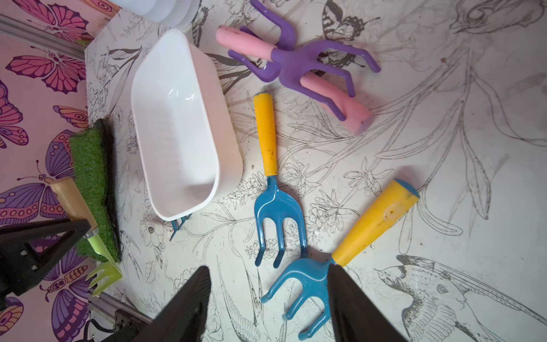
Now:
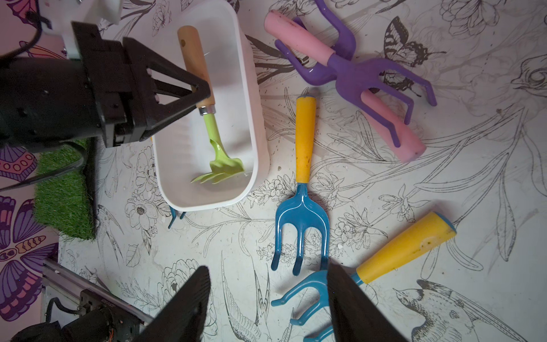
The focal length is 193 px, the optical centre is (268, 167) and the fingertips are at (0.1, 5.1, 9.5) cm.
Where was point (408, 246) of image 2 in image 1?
[373, 219]
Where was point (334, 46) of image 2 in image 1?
[279, 42]
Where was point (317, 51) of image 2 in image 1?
[260, 50]
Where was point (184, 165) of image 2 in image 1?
[175, 180]
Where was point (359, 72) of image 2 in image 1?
[297, 58]
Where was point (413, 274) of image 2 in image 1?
[391, 250]
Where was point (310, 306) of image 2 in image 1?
[296, 298]
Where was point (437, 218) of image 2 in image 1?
[395, 184]
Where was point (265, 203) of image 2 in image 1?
[246, 202]
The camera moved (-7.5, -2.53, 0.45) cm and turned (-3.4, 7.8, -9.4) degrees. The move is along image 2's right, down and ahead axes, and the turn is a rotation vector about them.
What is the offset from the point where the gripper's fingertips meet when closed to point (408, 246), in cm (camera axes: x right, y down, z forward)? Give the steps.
In image 1: (373, 219)
Lens distortion: small
Corrected for the turn = (373, 219) rotated by (3.4, -7.8, 9.4) degrees = (332, 217)
Shift in x = 332 - 408 = -76 px
Pixels from centre = 332 - 268 = 64 px
Depth = (focal length * move right - pixels from centre * move ahead) / shift = (193 * (-7.5) - 64 * 0.45) / (-76) = (-1447.5 - 28.8) / (-76) = -1476.3 / (-76) = 19.4 cm
Right of the camera ~ 14.1 cm
Down from the camera ~ 7.4 cm
From the fingertips = (right, down, depth) - fingertips = (14.1, 7.4, 19.4) - (0.1, 5.1, 9.5) = (14.0, 2.3, 9.9) cm
Would the fingertips close on that exact spot? no
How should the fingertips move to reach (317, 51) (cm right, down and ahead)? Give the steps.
In image 1: (260, 50)
Lens distortion: small
Corrected for the turn = (260, 50) rotated by (3.4, -7.8, 9.4) degrees = (254, 31)
Shift in x = 254 - 317 = -63 px
Pixels from centre = 254 - 268 = -14 px
Depth = (focal length * move right - pixels from centre * move ahead) / shift = (193 * (-7.5) - (-14) * 0.45) / (-63) = (-1447.5 - (-6.3)) / (-63) = -1441.2 / (-63) = 22.9 cm
Right of the camera ~ 5.8 cm
Down from the camera ~ -12.9 cm
From the fingertips = (right, down, depth) - fingertips = (5.8, -12.9, 22.9) - (0.1, 5.1, 9.5) = (5.7, -18.0, 13.4) cm
Would the fingertips close on that exact spot? no
